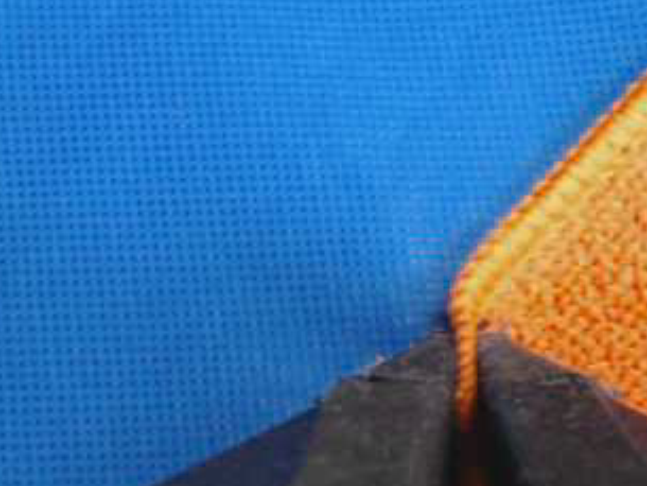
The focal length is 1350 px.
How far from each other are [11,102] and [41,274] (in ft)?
0.074

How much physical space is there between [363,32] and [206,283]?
0.123 feet

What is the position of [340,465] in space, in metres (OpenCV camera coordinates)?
(0.001, 0.016, 0.099)

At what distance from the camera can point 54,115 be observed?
166 millimetres

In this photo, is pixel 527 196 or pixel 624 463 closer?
pixel 624 463

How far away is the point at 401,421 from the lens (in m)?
0.111

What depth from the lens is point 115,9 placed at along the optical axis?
171 mm

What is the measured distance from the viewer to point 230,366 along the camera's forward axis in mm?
155

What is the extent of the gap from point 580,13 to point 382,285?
0.044 meters

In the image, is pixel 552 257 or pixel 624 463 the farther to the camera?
pixel 552 257

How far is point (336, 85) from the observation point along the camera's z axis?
0.167 metres

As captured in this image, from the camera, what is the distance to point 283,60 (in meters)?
0.169

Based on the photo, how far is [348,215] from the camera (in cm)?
16.1

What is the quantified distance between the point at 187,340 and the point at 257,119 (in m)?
0.029

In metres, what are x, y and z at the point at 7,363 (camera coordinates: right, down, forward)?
(-0.036, 0.014, 0.156)

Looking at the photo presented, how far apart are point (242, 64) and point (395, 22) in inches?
0.77

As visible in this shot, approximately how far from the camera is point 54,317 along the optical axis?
158mm

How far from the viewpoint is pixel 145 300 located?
0.520 ft

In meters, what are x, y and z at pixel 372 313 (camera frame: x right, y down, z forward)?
(0.006, 0.008, 0.156)

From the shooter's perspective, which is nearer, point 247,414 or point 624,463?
point 624,463

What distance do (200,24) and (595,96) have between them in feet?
0.168
